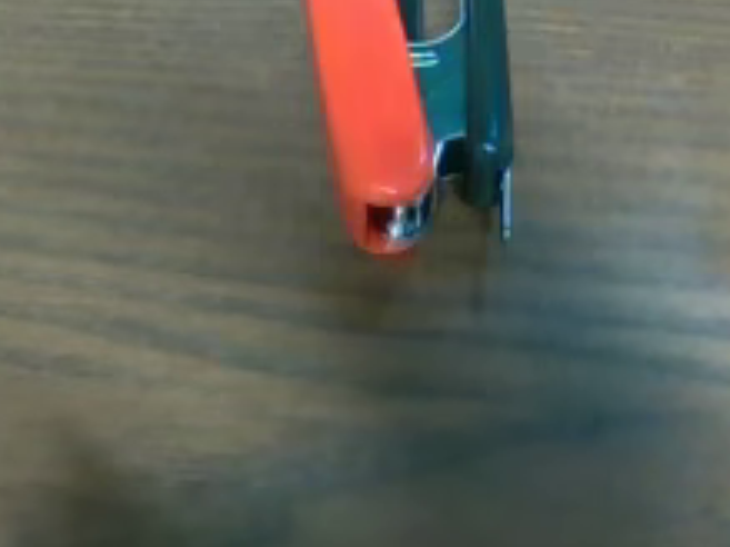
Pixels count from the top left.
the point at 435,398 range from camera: 7.3 inches
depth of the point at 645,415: 7.3 inches
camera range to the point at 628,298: 7.6 inches
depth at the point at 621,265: 7.7 inches
